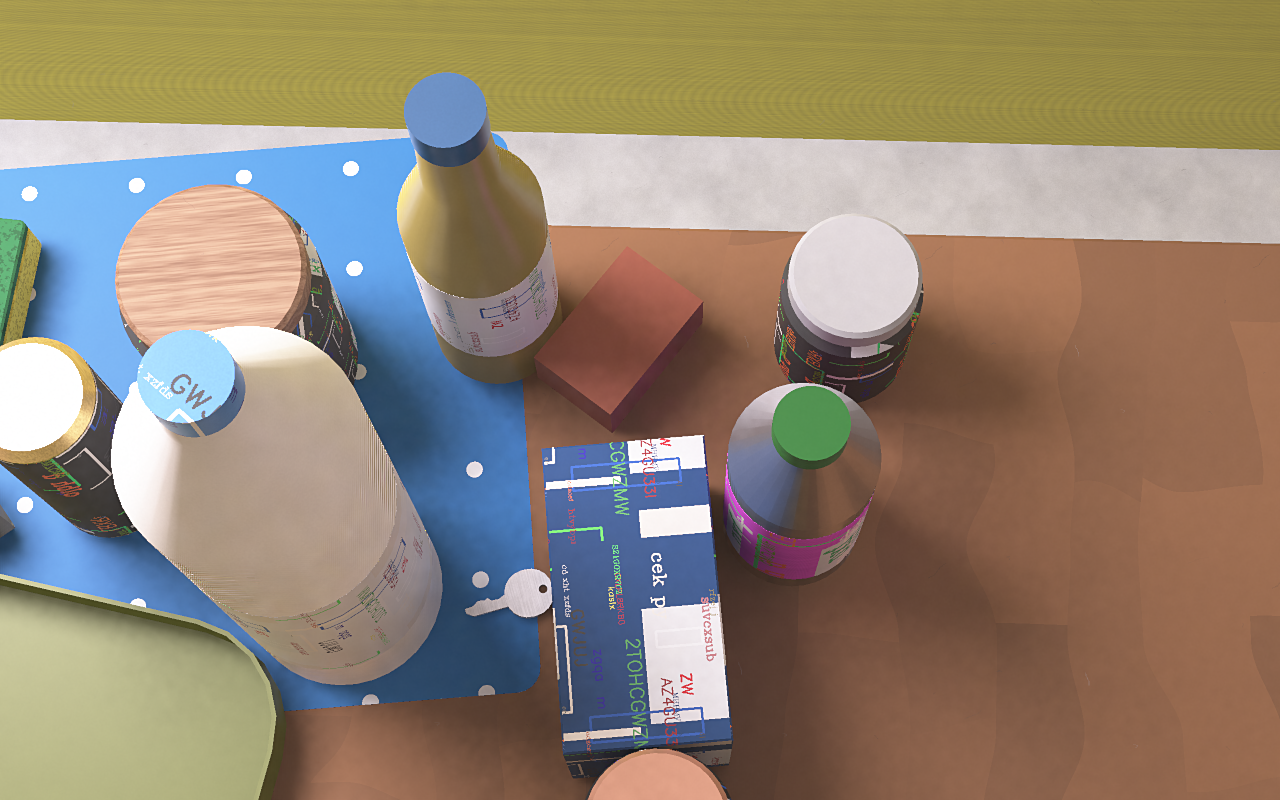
The 3D distance between the bottle at pixel (x=799, y=482) and the key at pixel (x=519, y=596) comes to 0.174 m.
The camera is separated from the jar at pixel (x=848, y=306) by 0.852 m.
Point (x=532, y=157) lies at a distance from the block at pixel (x=619, y=339) of about 0.796 m.
The distance from the jar at pixel (x=848, y=306) to point (x=808, y=361) is 0.046 m.
When point (x=582, y=107) and the bottle at pixel (x=799, y=482) are compared by camera distance, the farther is point (x=582, y=107).
